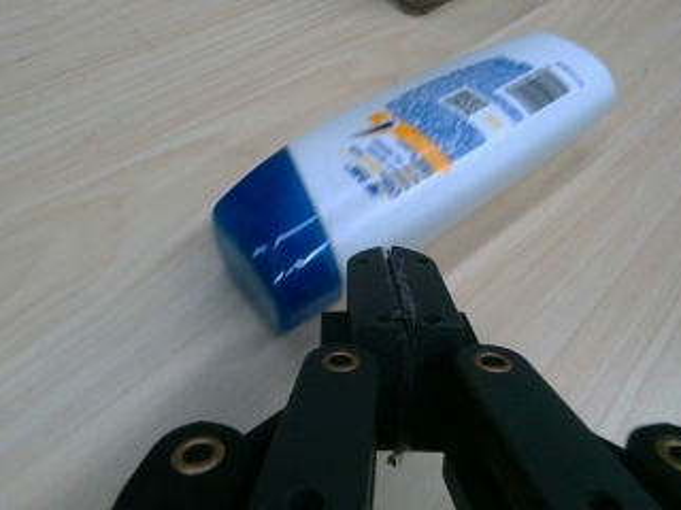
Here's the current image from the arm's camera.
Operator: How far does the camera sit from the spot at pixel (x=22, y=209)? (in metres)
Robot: 0.17
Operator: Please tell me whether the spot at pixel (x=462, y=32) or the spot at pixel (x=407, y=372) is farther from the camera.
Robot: spot at pixel (x=462, y=32)
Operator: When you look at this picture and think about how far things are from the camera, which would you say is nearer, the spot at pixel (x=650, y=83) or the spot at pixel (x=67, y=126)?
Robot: spot at pixel (x=67, y=126)
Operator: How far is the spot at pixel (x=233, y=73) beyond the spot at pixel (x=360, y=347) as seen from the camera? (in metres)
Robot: 0.13
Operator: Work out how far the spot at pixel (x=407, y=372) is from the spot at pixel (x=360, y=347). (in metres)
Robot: 0.01
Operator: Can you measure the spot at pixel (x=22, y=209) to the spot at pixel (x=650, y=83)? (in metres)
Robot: 0.30
